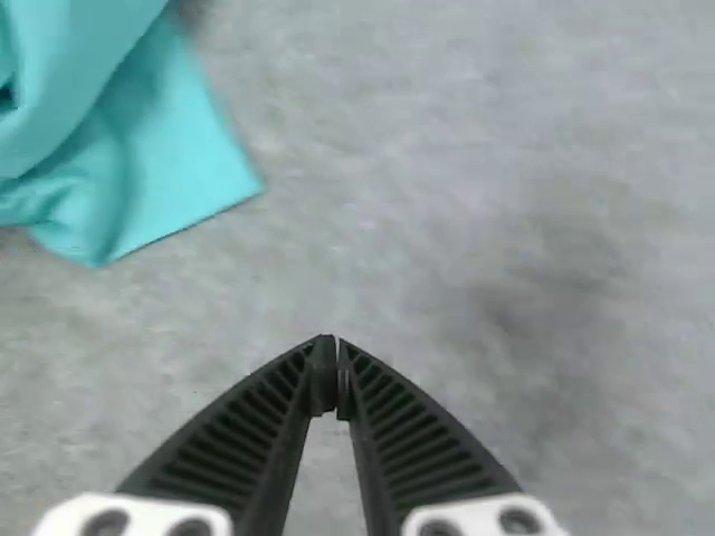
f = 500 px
Input: please estimate depth for pixel <679, 93>
Answer in metres. Roughly is fine.
Output: about 0.29 m
Input: If you measured straight from the grey table near <503, 168> to pixel <480, 315> with a ruler, what would you get, in metres? Roughly is fine.
Output: about 0.08 m
Input: what's the real distance pixel <359, 150> to pixel <314, 47>
Answer in metres. Roughly is fine.
Output: about 0.05 m
Input: From the camera's point of view, is the grey table near <503, 168> more than 0.55 m away? Answer yes or no.
Output: no
Input: Find which of pixel <697, 479> and pixel <56, 487> lies farther from the camera.
Output: pixel <697, 479>
